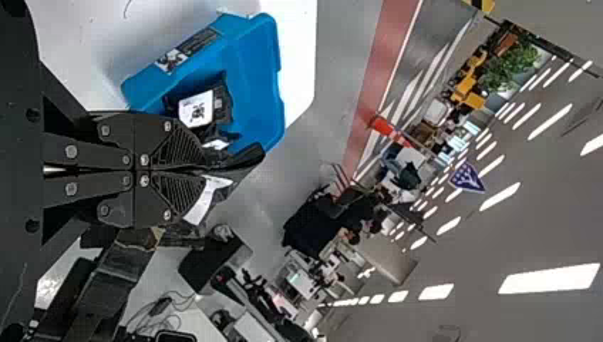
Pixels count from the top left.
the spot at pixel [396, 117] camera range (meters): 6.09
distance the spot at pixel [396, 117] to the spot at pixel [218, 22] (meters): 6.06
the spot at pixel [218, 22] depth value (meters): 0.42
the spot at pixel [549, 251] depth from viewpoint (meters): 3.40
